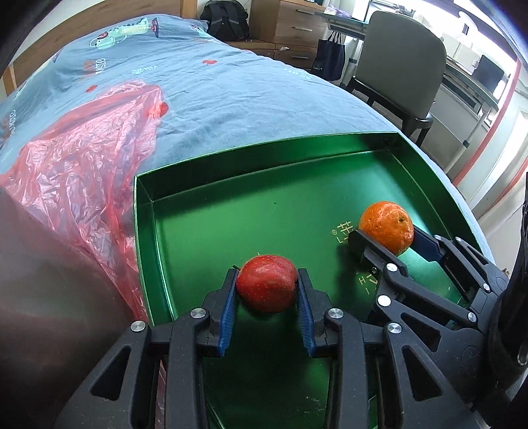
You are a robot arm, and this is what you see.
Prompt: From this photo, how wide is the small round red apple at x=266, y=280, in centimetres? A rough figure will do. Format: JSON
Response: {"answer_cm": 3}

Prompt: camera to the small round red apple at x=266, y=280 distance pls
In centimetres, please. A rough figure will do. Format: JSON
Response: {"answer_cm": 10}

